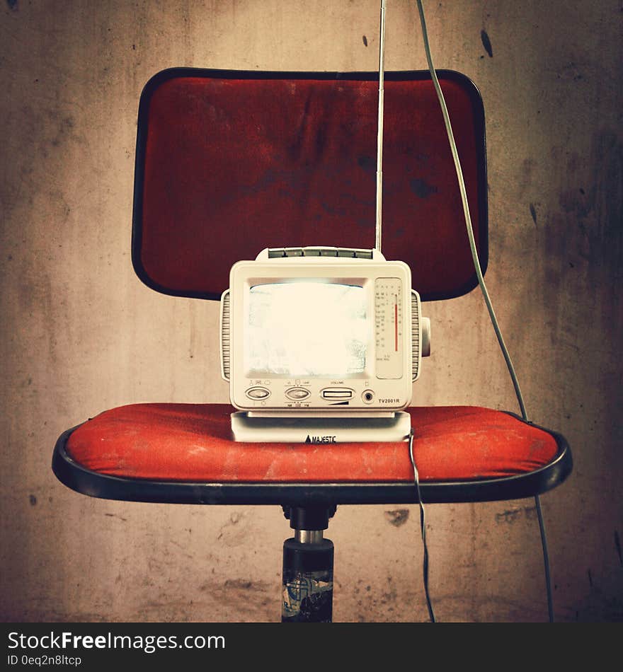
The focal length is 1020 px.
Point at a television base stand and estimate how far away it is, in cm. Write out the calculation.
Location: (319, 429)
Opposite edges: (231, 429), (410, 428)
Apparent size = sqrt((410 - 231)**2 + (429 - 428)**2) = 179 px
Real size ~ 14.5 cm
Distance from the camera = focal length * real size / apparent size = 1020 * 14.5 / 179 = 82.6 cm
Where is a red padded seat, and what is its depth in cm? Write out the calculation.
Location: (232, 460)
Opposite edges: (66, 446), (558, 450)
Apparent size = sqrt((558 - 66)**2 + (450 - 446)**2) = 492 px
Real size ~ 38.0 cm
Distance from the camera = focal length * real size / apparent size = 1020 * 38.0 / 492 = 78.8 cm
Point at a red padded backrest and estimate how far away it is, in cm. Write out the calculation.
Location: (302, 172)
Opposite edges: (135, 175), (483, 172)
Apparent size = sqrt((483 - 135)**2 + (175 - 172)**2) = 348 px
Real size ~ 39.3 cm
Distance from the camera = focal length * real size / apparent size = 1020 * 39.3 / 348 = 115.2 cm
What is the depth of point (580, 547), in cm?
140.2
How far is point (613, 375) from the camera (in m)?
1.389
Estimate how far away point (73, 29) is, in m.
1.372
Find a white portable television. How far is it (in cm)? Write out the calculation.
Location: (321, 346)
Opposite edges: (221, 358), (428, 332)
Apparent size = sqrt((428 - 221)**2 + (358 - 332)**2) = 209 px
Real size ~ 17.1 cm
Distance from the camera = focal length * real size / apparent size = 1020 * 17.1 / 209 = 83.5 cm
